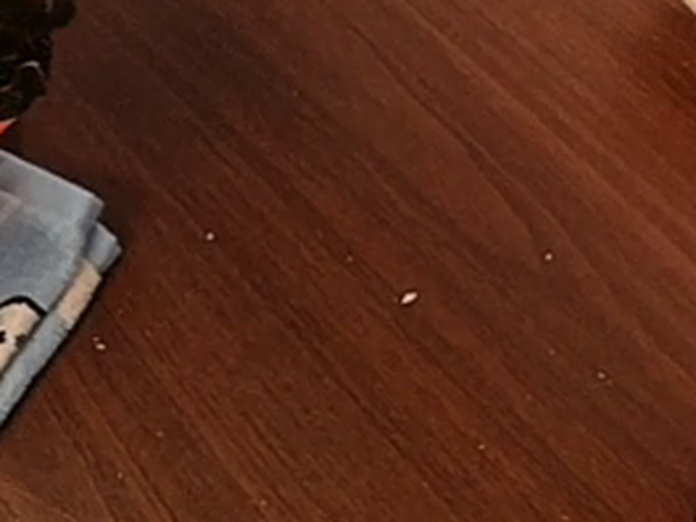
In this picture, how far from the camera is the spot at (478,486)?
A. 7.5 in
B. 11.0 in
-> B
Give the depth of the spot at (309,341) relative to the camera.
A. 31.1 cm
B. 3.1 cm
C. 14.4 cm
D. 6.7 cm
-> A
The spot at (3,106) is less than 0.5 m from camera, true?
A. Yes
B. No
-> A
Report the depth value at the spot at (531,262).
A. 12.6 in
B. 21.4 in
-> A
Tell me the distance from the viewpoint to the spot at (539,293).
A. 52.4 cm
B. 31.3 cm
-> B
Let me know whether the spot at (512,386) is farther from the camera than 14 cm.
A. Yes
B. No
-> A
